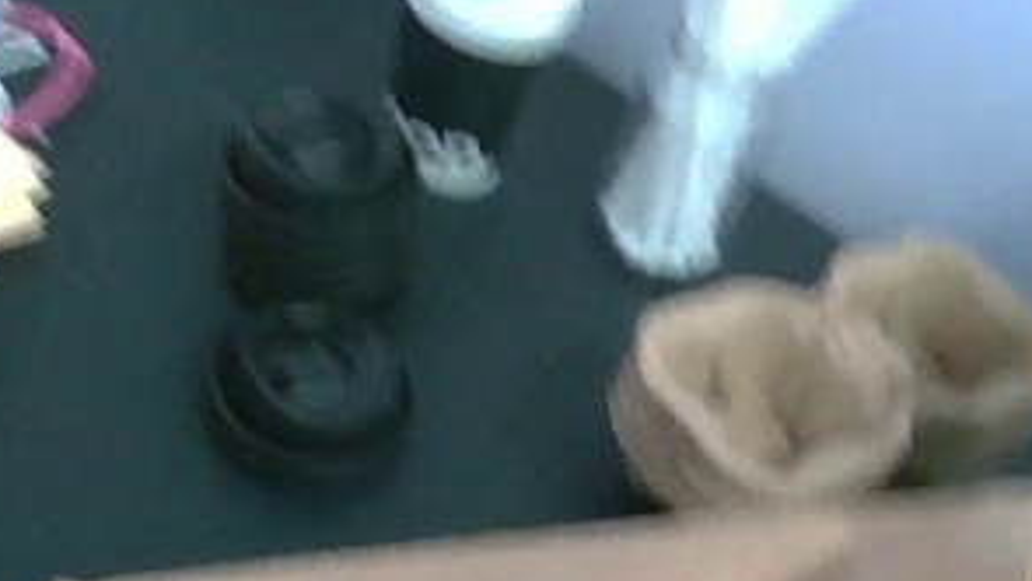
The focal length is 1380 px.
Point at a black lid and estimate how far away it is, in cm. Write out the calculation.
Location: (309, 145)
Edges: (229, 141), (404, 152)
Size in the image = sqrt((404 - 229)**2 + (152 - 141)**2) = 175 px
Physical size ~ 7.6 cm
Depth = focal length * physical size / size in the image = 1380 * 7.6 / 175 = 59.9 cm
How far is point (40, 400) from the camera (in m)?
0.570
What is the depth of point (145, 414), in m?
0.580
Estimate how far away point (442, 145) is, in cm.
70.9
